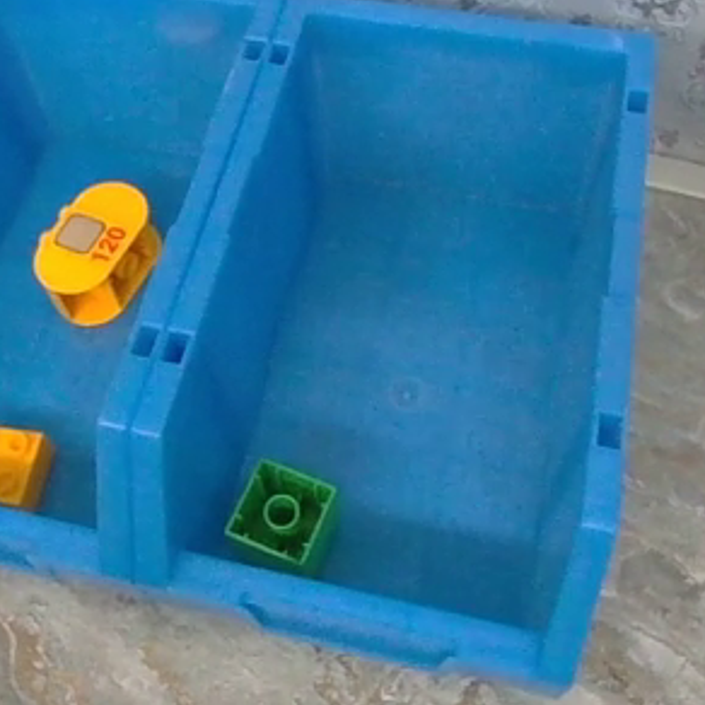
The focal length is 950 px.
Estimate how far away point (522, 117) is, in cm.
41.1
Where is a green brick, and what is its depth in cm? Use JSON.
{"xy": [281, 527], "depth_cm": 35.0}
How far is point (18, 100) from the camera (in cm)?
46.1
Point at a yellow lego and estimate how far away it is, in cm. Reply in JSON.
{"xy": [8, 462], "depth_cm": 39.1}
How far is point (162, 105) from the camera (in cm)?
46.5
